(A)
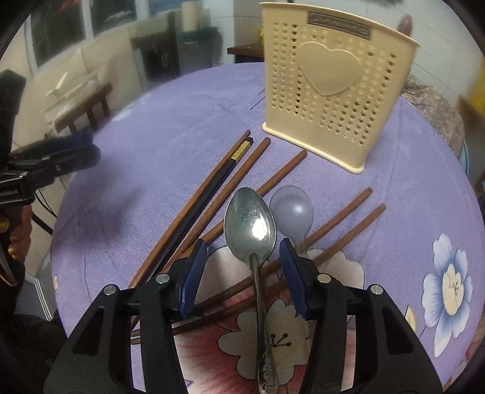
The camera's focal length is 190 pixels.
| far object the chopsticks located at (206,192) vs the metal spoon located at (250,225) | The chopsticks |
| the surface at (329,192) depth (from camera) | 16.0cm |
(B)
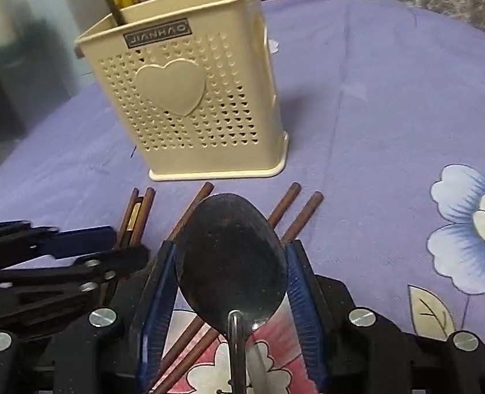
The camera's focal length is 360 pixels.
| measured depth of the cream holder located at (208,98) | 25.7cm |
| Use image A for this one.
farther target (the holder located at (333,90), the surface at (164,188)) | The surface at (164,188) |
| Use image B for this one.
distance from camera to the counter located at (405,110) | 31.5cm |
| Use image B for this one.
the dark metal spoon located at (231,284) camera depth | 12.0cm |
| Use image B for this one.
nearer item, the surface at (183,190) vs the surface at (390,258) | The surface at (390,258) |
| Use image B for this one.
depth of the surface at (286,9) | 56.1cm |
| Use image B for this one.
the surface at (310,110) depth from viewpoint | 35.2cm |
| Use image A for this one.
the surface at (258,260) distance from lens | 12.1cm |
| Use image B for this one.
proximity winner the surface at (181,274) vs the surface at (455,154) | The surface at (181,274) |
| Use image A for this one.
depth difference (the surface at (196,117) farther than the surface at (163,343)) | 20.0cm |
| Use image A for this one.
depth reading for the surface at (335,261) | 12.2cm |
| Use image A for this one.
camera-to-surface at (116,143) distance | 22.0cm |
